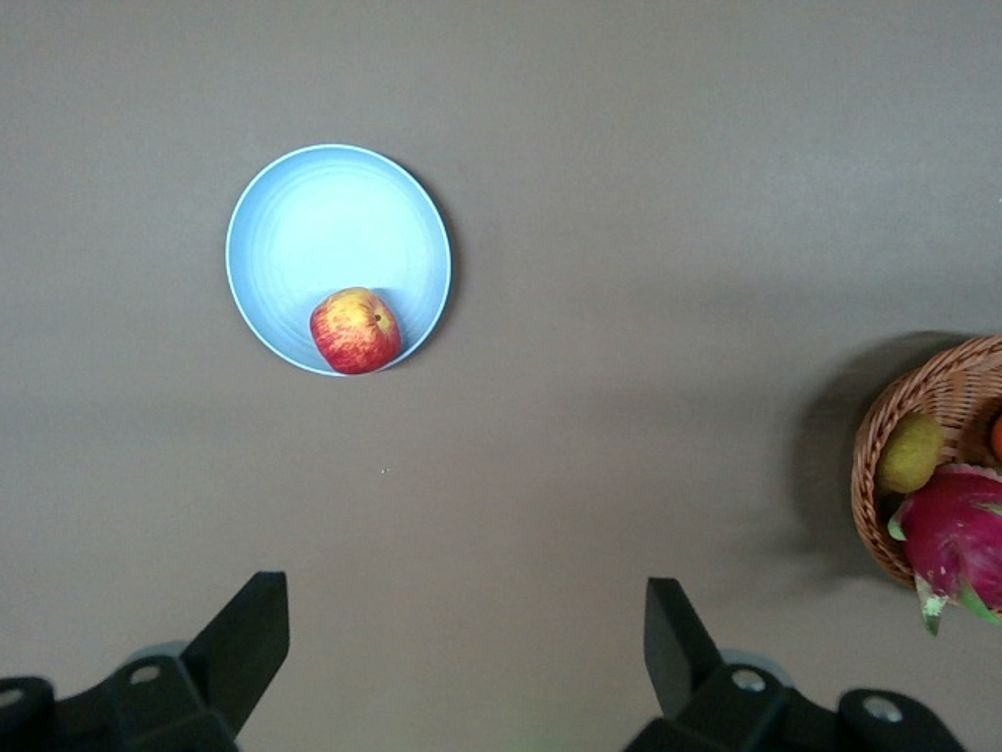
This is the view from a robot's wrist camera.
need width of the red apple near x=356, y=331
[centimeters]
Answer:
6.9 cm.
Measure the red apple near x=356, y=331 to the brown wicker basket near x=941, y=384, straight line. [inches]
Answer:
20.3 in.
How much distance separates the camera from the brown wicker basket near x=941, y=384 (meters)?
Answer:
0.539 m.
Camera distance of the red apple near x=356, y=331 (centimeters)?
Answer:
49.3 cm.
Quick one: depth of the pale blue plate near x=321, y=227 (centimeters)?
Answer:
54.1 cm.
